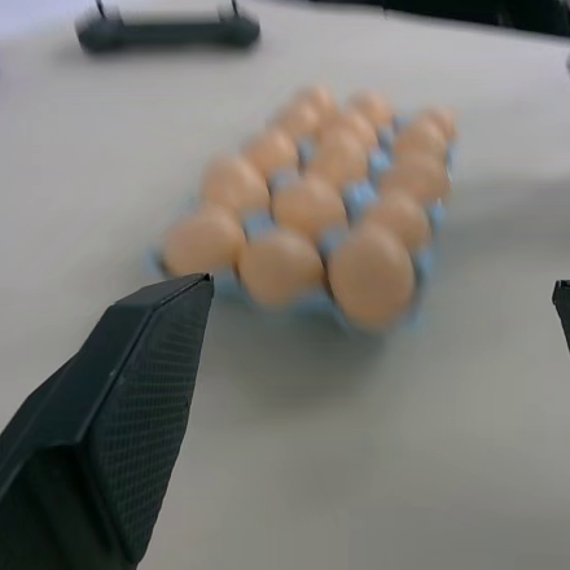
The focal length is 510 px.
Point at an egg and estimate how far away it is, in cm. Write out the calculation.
Position in the image: (369, 266)
Edges: (342, 244), (405, 314)
Size in the image = √((405 - 342)² + (314 - 244)²) = 94 px
True size ≈ 4.2 cm
Distance = focal length × true size / size in the image = 510 × 4.2 / 94 = 22.8 cm
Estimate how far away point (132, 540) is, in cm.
6.6
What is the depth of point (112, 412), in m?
0.061
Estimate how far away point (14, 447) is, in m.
0.056
